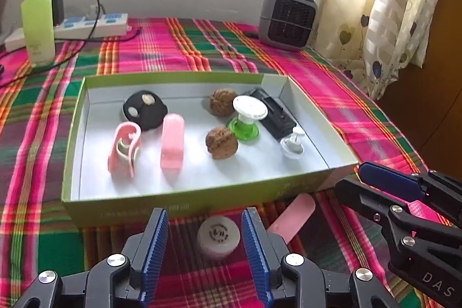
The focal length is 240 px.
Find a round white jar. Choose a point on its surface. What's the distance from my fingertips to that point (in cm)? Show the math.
Where the fingertips would meet: pixel (203, 215), depth ≈ 13.1 cm
Round white jar: pixel (219, 236), depth ≈ 14.4 cm
Ahead = object depth − fingertip depth = 14.4 − 13.1 = 1.3 cm
Right of the fingertips ≈ 1.0 cm
Down from the fingertips ≈ 1.7 cm
Total distance = √(ahead² + right² + down²) = √(1.3² + 1.0² + 1.7²) = 2.4 cm
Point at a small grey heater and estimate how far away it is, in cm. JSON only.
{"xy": [287, 19], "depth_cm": 39.9}
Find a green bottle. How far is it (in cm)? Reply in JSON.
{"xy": [38, 19], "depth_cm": 23.2}
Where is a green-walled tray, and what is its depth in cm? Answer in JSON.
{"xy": [166, 200], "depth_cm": 14.2}
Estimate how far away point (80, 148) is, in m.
0.180
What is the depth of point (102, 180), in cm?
17.4
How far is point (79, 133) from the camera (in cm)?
18.2
